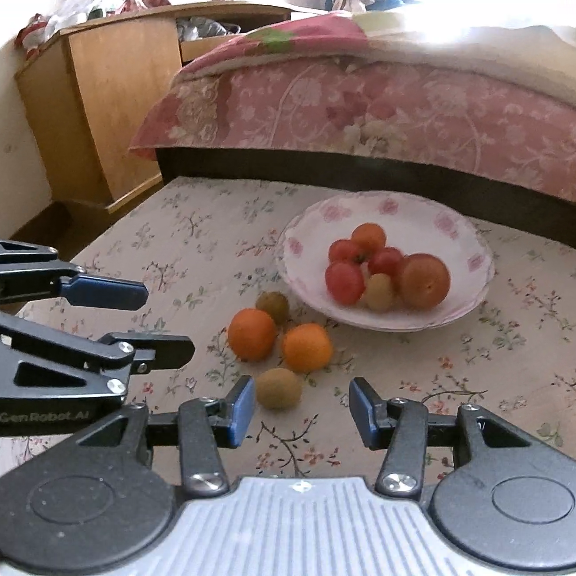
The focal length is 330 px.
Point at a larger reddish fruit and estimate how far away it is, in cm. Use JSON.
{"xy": [426, 280], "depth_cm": 22.1}
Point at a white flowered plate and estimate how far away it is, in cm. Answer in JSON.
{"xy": [445, 222], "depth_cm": 29.3}
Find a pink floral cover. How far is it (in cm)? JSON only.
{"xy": [409, 107], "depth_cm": 29.6}
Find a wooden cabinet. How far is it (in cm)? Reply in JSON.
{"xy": [108, 102], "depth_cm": 60.8}
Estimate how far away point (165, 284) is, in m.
0.301
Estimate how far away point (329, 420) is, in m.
0.200
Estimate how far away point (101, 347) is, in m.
0.114
